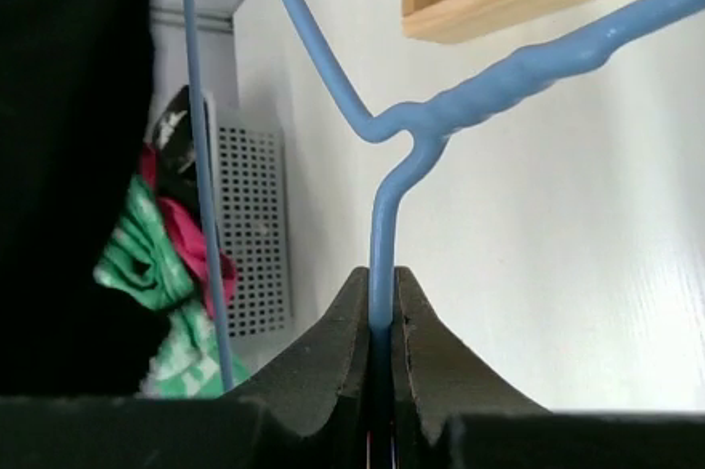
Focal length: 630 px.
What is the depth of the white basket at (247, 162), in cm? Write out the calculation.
Real size ≈ 27.9 cm
Edges: (244, 122), (263, 350)
Size in the image = √((263 − 244)² + (350 − 122)²) = 229 px
Distance from the camera = focal length × real size ÷ size in the image = 630 × 27.9 ÷ 229 = 76.8 cm
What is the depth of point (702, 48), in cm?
34.6
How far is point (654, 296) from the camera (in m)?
0.369
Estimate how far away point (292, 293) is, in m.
0.788
